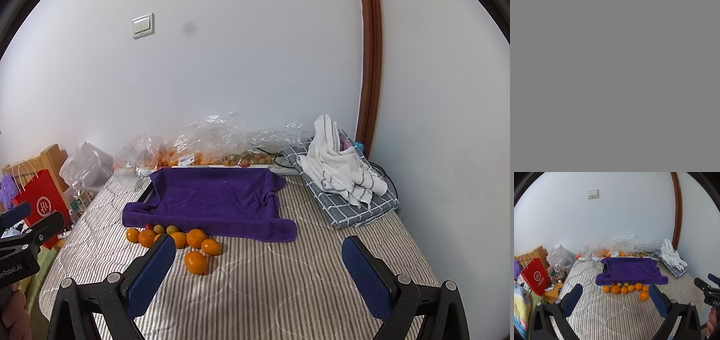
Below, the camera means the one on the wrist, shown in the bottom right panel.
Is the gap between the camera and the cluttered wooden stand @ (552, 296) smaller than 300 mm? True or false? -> False.
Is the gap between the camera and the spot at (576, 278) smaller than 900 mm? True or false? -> True.
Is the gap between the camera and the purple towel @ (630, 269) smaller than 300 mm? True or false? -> False.
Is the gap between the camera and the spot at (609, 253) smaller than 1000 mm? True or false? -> True.
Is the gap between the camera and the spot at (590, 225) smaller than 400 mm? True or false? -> False.
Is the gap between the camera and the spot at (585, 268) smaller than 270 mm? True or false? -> False.
